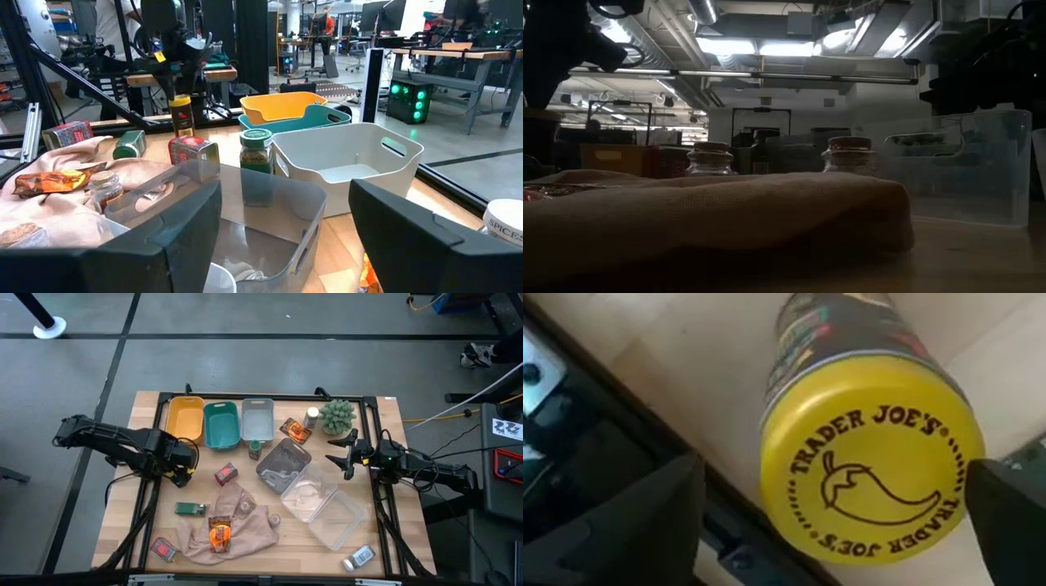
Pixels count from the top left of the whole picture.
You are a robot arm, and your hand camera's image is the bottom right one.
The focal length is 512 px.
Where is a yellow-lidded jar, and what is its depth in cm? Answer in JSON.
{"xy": [868, 475], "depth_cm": 11.5}
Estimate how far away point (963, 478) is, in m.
0.115
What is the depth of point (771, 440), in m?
0.113
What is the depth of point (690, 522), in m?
0.095
